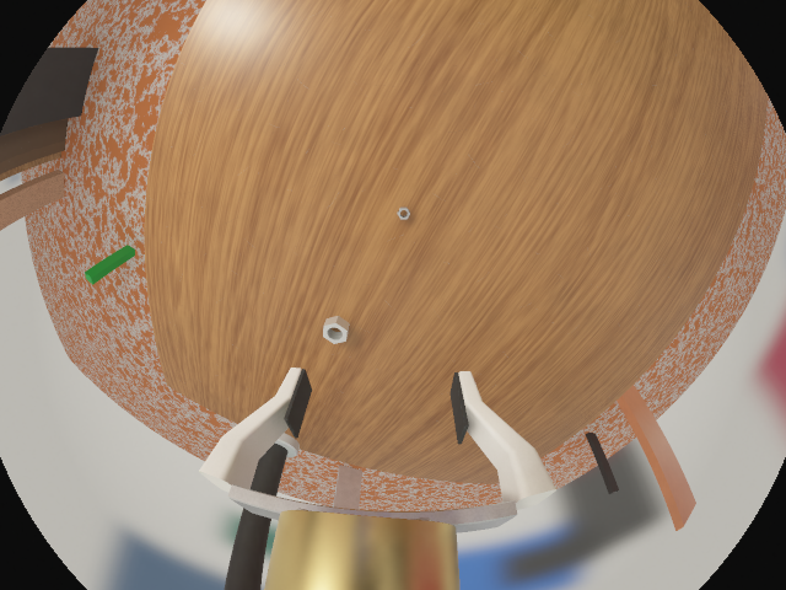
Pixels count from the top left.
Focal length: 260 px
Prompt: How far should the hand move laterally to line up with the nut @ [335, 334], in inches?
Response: 2.3in left

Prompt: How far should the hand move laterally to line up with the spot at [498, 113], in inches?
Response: 3.5in right

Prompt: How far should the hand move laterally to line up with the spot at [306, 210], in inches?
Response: 2.9in left

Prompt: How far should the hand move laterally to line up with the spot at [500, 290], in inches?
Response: 4.5in right

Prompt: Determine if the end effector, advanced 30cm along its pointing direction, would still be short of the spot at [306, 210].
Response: no

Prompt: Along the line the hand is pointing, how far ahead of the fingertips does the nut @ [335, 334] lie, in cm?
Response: 13.6cm

